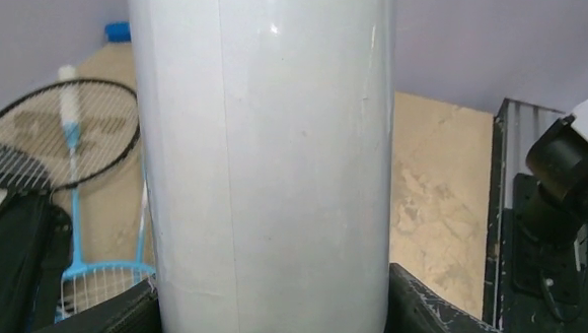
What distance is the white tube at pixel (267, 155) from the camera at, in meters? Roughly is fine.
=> Approx. 0.08 meters
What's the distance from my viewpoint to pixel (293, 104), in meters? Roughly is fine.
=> Approx. 0.08 meters
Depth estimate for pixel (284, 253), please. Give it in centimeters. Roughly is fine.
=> Approx. 9 centimeters
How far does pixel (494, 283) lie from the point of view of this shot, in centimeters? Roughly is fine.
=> Approx. 47 centimeters
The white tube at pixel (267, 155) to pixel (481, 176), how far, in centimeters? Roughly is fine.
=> Approx. 58 centimeters
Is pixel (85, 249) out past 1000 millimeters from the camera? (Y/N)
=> N
